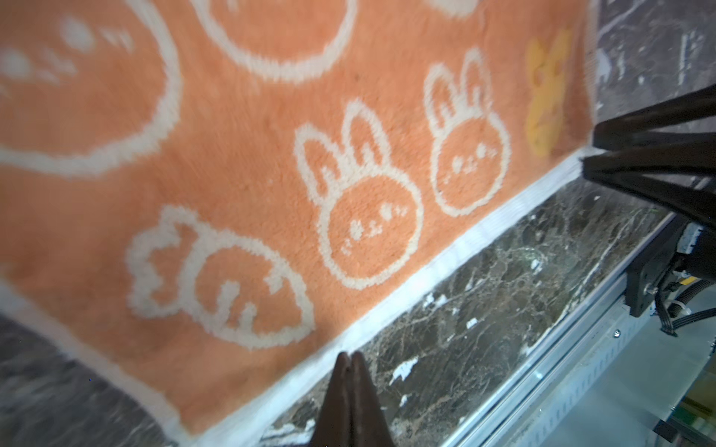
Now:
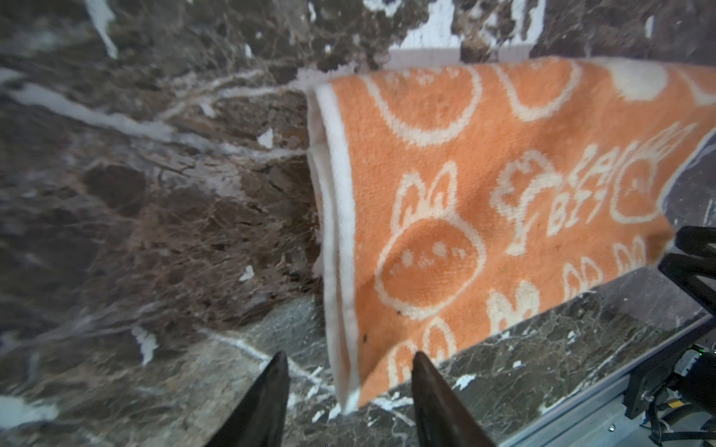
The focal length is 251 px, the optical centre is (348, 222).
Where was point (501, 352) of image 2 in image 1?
[442, 321]
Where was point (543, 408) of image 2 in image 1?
[526, 349]
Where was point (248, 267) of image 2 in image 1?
out of view
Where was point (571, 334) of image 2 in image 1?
[534, 263]
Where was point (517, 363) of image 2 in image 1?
[471, 322]
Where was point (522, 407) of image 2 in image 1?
[498, 360]
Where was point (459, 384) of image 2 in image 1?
[398, 375]
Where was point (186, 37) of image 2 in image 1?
out of view
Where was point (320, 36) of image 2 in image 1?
out of view
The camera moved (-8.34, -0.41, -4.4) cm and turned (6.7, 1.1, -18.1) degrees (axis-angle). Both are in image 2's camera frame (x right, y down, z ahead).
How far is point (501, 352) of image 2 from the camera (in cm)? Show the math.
In image 1: (442, 321)
Lens distortion: small, but non-square pixels can throw off triangulation
Depth by eye ≈ 18.8 cm
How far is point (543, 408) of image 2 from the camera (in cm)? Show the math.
In image 1: (526, 349)
Lens distortion: small, but non-square pixels can throw off triangulation
Depth by eye ≈ 23.7 cm
